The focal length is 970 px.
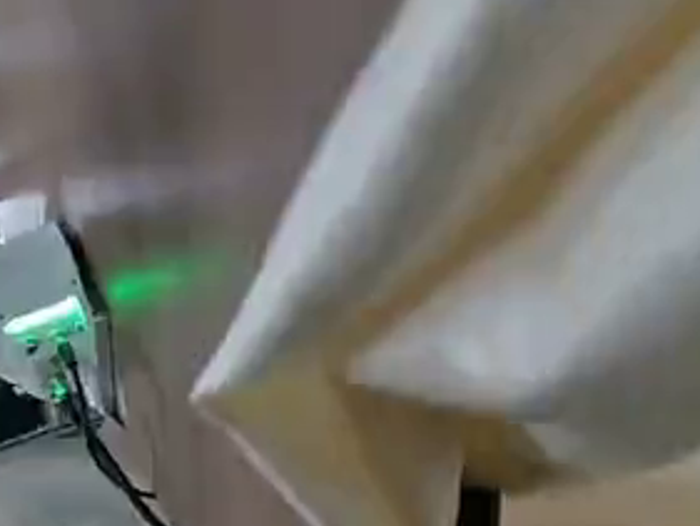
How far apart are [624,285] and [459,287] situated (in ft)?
0.101

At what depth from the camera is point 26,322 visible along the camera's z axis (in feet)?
3.669

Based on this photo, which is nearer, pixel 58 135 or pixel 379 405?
pixel 379 405

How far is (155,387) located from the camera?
1.007 metres

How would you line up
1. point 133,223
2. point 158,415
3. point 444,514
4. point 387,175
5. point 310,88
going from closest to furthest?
point 444,514 < point 387,175 < point 310,88 < point 133,223 < point 158,415

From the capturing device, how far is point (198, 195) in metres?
0.724

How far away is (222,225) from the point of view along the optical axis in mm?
693

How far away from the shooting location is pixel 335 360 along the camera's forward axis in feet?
0.576

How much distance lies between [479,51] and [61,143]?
952 millimetres

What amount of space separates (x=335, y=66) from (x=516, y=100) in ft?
1.046

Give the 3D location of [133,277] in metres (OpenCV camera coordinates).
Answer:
(-0.199, 0.012, 0.952)

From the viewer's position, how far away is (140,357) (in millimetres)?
1021

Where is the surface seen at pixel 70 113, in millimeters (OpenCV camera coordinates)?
(-267, -147, 983)

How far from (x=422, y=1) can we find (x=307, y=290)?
6.0cm

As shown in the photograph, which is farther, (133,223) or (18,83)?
(18,83)

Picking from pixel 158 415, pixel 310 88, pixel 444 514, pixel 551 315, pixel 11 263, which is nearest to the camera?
pixel 444 514

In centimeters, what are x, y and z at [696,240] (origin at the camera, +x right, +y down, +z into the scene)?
(5.2, -0.3, 13.9)

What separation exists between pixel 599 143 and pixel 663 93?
0.016 m

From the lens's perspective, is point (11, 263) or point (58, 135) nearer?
point (58, 135)

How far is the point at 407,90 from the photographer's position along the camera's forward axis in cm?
18.0

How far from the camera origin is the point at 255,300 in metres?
0.196

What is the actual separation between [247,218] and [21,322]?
55.7 centimetres

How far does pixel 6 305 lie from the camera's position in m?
1.125
